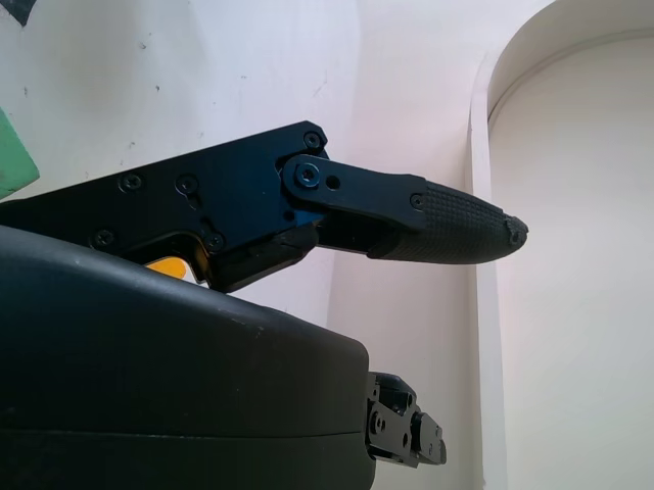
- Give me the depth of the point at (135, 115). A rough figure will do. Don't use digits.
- Twenty-four centimetres
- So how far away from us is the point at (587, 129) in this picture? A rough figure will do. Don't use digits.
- Seventy-six centimetres
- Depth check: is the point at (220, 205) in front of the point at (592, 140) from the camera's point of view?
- Yes
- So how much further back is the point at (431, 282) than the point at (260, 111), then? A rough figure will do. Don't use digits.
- Twenty-five centimetres
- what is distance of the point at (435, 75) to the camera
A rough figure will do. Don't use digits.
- Ninety-five centimetres
